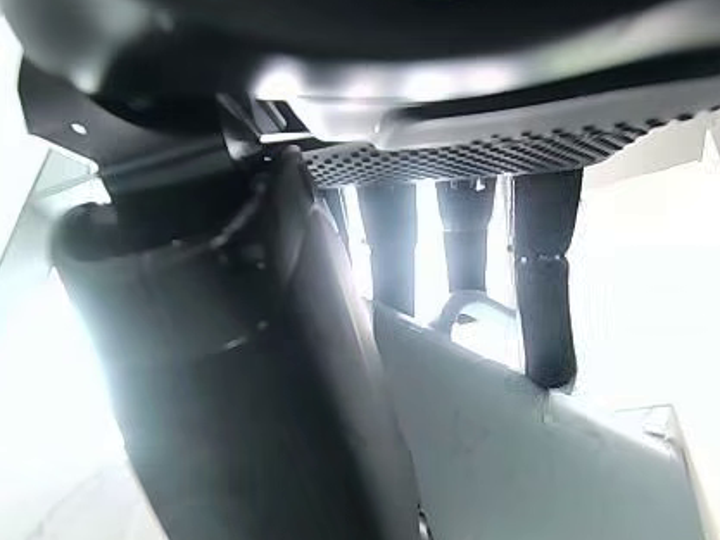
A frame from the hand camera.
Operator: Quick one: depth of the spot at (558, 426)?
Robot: about 5.1 in
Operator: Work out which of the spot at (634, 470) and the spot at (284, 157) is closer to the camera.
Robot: the spot at (284, 157)
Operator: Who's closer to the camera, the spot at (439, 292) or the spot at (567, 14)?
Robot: the spot at (567, 14)
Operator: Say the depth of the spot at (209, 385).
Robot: about 2.6 in
